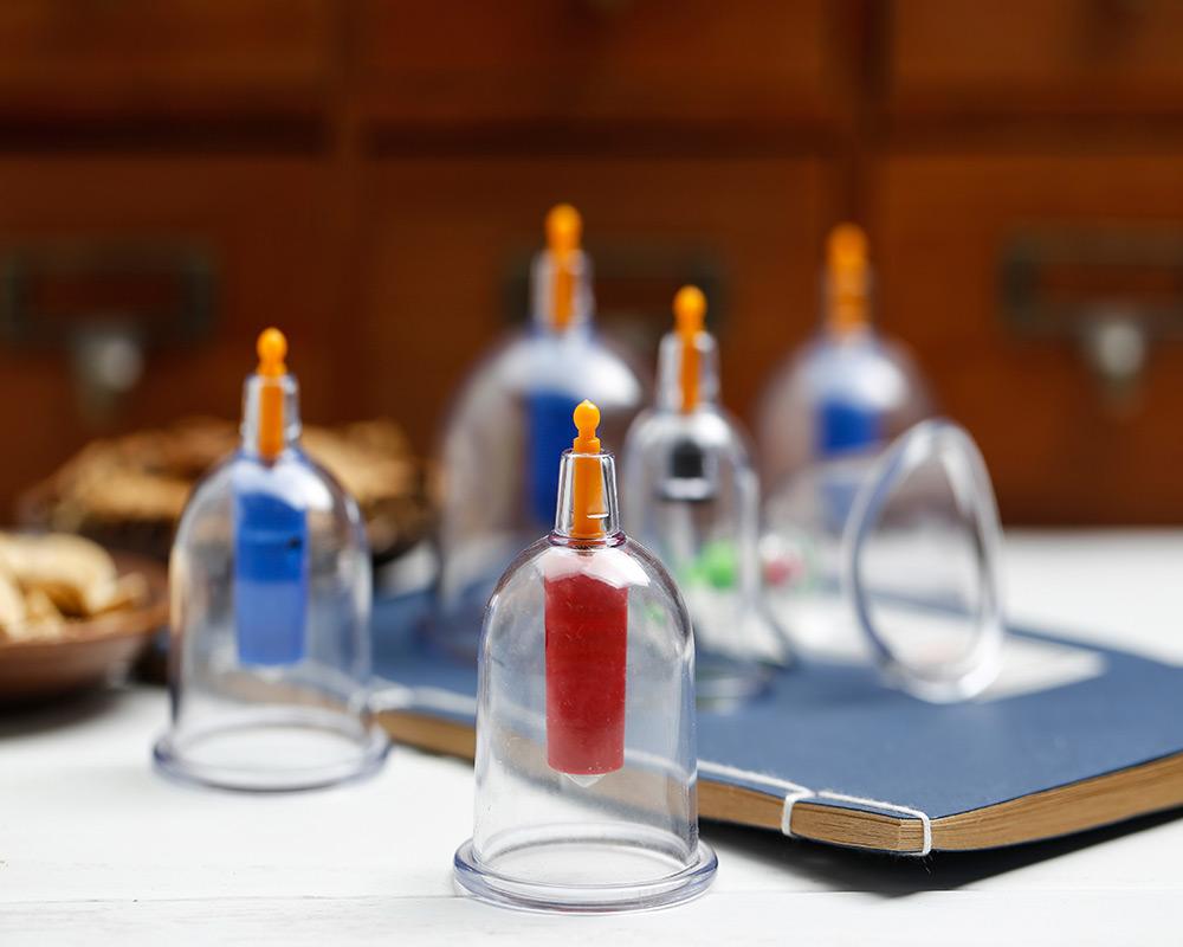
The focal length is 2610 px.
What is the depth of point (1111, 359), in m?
0.92
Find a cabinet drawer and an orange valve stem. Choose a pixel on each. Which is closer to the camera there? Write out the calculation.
Cabinet drawer: pixel (631, 247), depth ≈ 92.4 cm
Orange valve stem: pixel (587, 476), depth ≈ 47.2 cm
Depths: 47.2 < 92.4
Closer: orange valve stem
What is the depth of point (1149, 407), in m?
0.95
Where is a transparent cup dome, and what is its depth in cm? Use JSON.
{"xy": [586, 721], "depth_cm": 47.1}
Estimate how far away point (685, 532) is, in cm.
61.4
